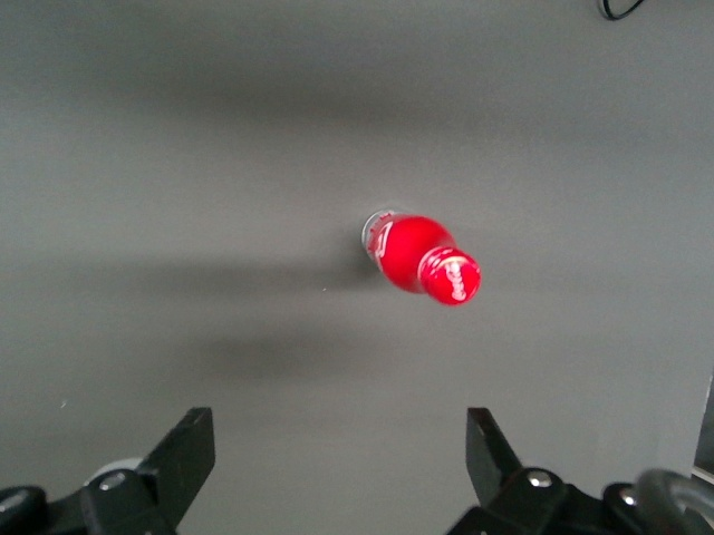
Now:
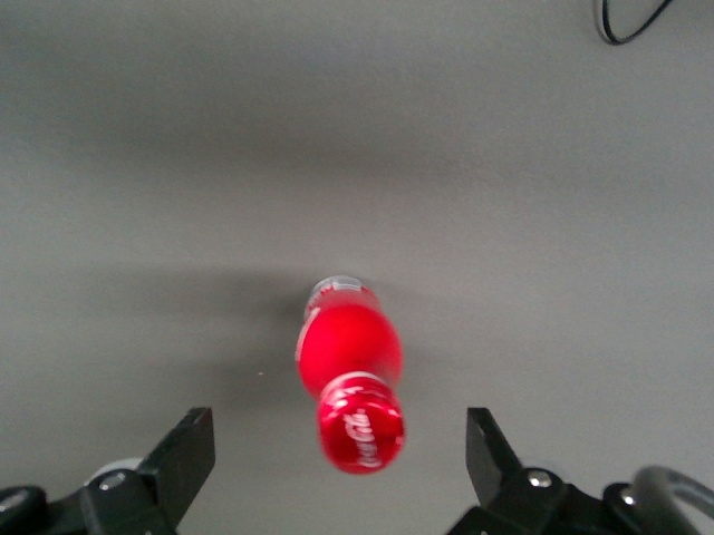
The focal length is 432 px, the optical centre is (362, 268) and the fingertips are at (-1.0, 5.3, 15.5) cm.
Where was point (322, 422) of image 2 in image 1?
[426, 276]
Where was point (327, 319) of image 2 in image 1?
[401, 226]
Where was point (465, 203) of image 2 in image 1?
[489, 150]
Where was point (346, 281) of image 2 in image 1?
[397, 211]
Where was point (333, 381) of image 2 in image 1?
[424, 255]
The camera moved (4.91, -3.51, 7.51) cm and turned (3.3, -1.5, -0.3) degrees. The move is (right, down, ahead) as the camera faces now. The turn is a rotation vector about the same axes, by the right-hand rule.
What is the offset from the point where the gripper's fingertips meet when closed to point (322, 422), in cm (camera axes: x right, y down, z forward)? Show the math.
Match in image 1: (426, 276)
Lens distortion: small
Without the rotation = (426, 276) rotated by (-3.3, 1.5, 0.3) degrees = (438, 301)
Shift in y = 301 - 422 = -121 px
Pixels from centre = 301 - 268 = 33 px
Depth = (focal length * move down - pixels from centre * move ahead) / shift = (432 * (-3.51) - 33 * 7.51) / (-121) = (-1516.32 - 247.83) / (-121) = -1764.15 / (-121) = 14.6 cm
Right of the camera = (x - centre x) * depth / focal length = (322 - 362) * 14.6 / 432 = -1.4 cm
Down from the camera = (y - centre y) * depth / focal length = (422 - 268) * 14.6 / 432 = 5.2 cm
From the fingertips = (right, down, depth) - fingertips = (-1.4, 5.2, 14.6) - (-1.0, 5.3, 15.5) = (-0.4, -0.1, -0.9) cm
Between the fingers? yes
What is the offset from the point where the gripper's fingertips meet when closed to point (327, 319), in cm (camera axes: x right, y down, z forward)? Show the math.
Match in image 1: (401, 226)
Lens distortion: small
Without the rotation = (401, 226) rotated by (-3.3, 1.5, 0.3) degrees = (412, 251)
Shift in x = 412 - 327 = 85 px
Pixels from centre = 412 - 362 = 50 px
Depth = (focal length * move right - pixels from centre * move ahead) / shift = (432 * 4.91 - 50 * 7.51) / 85 = (2121.12 - 375.5) / 85 = 1745.62 / 85 = 20.5 cm
Right of the camera = (x - centre x) * depth / focal length = (327 - 362) * 20.5 / 432 = -1.7 cm
Down from the camera = (y - centre y) * depth / focal length = (319 - 268) * 20.5 / 432 = 2.4 cm
From the fingertips = (right, down, depth) - fingertips = (-1.7, 2.4, 20.5) - (-1.0, 5.3, 15.5) = (-0.7, -2.9, 5.0) cm
Between the fingers? no
